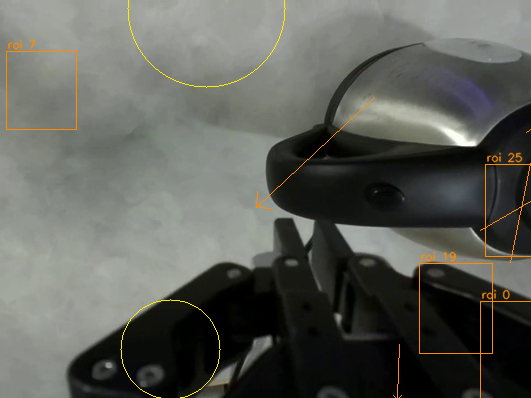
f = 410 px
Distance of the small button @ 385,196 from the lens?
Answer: The scene depth at the small button @ 385,196 is 209 millimeters.
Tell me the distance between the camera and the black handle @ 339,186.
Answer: The camera is separated from the black handle @ 339,186 by 213 millimeters.
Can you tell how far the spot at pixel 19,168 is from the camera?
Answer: Relative to the camera, the spot at pixel 19,168 sits at a depth of 442 millimeters.
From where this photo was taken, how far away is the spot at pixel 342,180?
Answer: The camera's distance to the spot at pixel 342,180 comes out to 212 millimeters.
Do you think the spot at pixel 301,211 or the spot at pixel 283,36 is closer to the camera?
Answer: Looking at the spot at pixel 301,211 and the spot at pixel 283,36, the camera sits closer to the spot at pixel 301,211.
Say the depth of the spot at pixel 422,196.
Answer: Looking through the camera, the spot at pixel 422,196 is about 211 millimeters away.
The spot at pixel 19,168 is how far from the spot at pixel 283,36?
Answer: The distance of the spot at pixel 283,36 from the spot at pixel 19,168 is about 326 millimeters.
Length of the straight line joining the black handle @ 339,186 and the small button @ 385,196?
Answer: The black handle @ 339,186 and the small button @ 385,196 are 23 millimeters apart.
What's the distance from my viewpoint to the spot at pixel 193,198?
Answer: The spot at pixel 193,198 appears at a camera distance of 452 millimeters.
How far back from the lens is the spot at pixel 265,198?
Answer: The distance from the camera to the spot at pixel 265,198 is 452 millimeters.
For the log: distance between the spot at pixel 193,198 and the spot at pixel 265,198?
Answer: Straight-line distance, the spot at pixel 193,198 to the spot at pixel 265,198: 80 millimeters.
